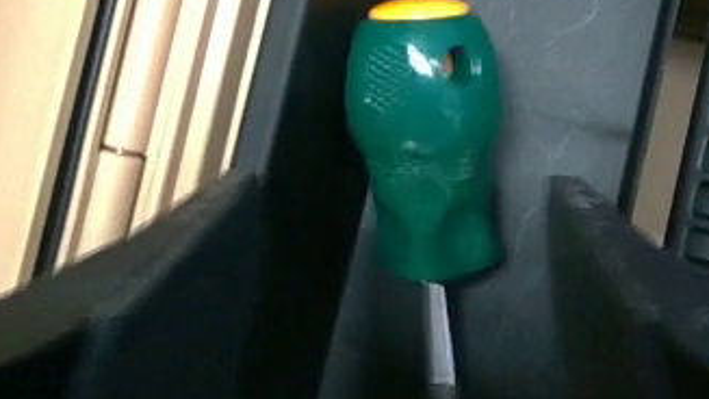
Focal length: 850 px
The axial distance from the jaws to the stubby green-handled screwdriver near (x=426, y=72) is 4 centimetres.
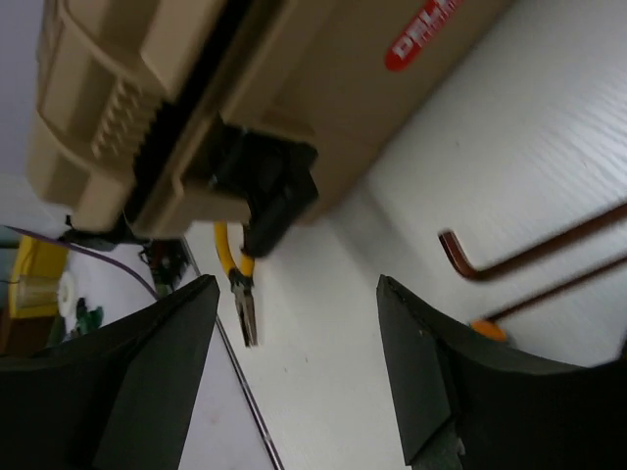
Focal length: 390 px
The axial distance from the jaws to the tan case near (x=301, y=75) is 13 centimetres.
